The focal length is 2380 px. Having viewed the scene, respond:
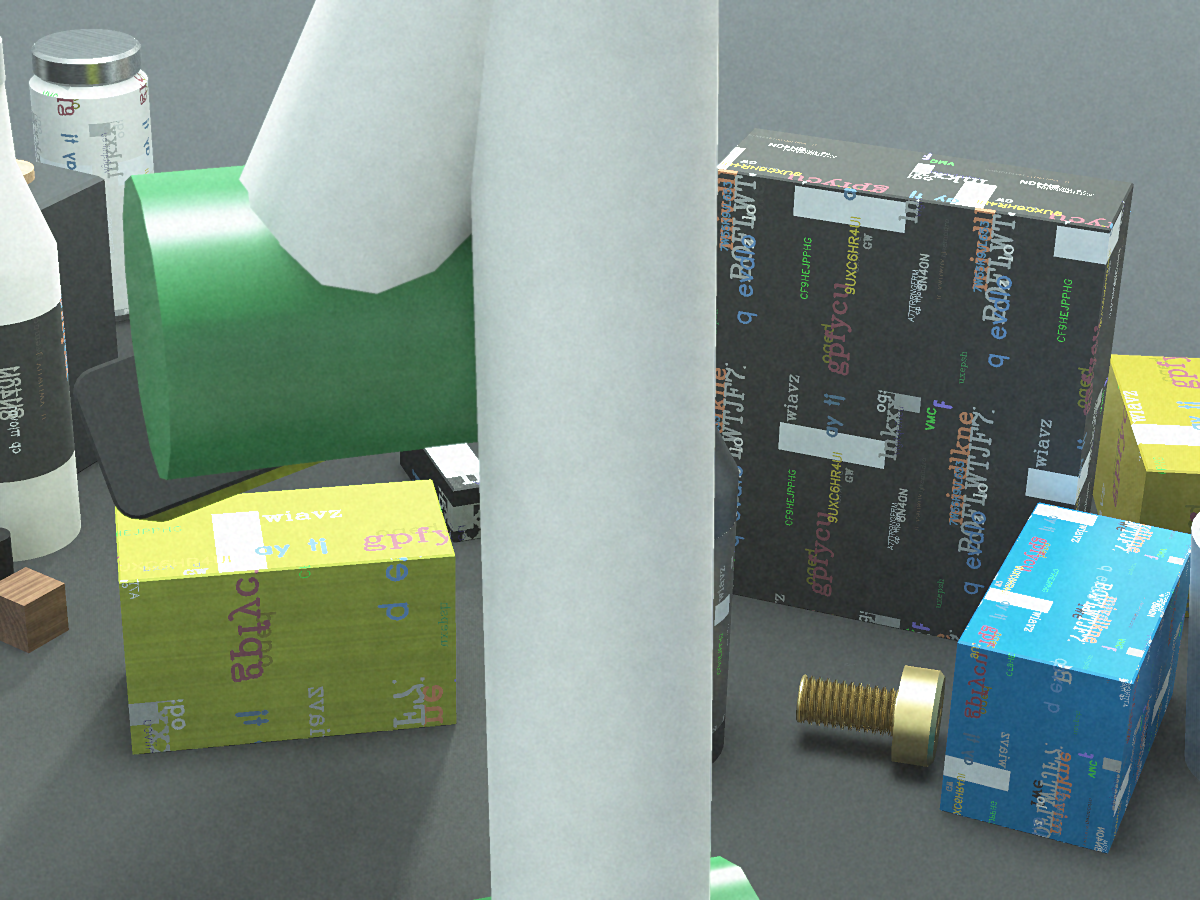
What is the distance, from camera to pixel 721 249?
0.983m

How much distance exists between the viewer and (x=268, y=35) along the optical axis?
162.8 centimetres

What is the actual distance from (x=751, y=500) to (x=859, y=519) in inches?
1.90

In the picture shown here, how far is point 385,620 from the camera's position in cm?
92.7

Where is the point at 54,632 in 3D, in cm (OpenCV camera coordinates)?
(-23.1, 7.7, 100.6)

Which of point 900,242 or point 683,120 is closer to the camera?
point 683,120

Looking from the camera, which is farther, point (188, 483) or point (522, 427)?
point (188, 483)

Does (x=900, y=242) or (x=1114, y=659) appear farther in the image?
(x=900, y=242)

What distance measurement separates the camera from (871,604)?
1.029 m

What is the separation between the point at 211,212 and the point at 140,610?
39.3 cm

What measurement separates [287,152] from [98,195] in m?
0.596

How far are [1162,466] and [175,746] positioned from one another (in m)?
0.429

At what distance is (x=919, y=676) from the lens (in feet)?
3.037

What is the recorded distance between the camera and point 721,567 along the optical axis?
0.894 metres

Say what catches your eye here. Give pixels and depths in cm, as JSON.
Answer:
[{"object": "bolt", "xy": [882, 711], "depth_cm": 92.9}, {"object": "cube", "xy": [31, 609], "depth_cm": 99.0}]

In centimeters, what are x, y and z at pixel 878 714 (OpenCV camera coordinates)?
(10.9, 10.3, 93.1)

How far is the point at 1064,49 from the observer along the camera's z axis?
1.521 m

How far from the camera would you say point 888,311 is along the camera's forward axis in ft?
3.174
